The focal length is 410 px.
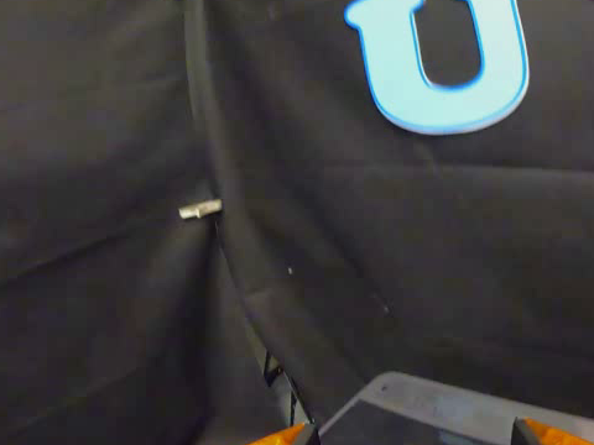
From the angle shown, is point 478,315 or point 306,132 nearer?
point 478,315

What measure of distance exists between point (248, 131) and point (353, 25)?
0.391 meters

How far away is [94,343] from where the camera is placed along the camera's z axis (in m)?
0.897

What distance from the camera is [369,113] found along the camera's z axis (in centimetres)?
68.5

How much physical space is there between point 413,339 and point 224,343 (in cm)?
57.5

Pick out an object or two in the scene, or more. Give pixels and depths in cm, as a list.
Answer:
- booth wall (479, 260): 61.7 cm

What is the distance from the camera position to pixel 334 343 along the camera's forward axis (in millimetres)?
999

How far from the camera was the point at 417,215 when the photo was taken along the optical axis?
0.682m

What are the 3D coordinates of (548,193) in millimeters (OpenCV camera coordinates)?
(352, -57, 497)

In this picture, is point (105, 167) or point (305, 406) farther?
point (305, 406)

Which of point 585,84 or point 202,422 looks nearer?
point 585,84

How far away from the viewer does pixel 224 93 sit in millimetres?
956

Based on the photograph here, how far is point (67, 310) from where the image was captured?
85.7 centimetres

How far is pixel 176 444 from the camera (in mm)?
1031

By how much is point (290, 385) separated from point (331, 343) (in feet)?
1.179

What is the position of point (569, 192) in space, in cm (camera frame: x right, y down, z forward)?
(37.3, -5.9, 47.2)

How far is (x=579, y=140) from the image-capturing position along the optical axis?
0.439 meters

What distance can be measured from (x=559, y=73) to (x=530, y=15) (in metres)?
0.109
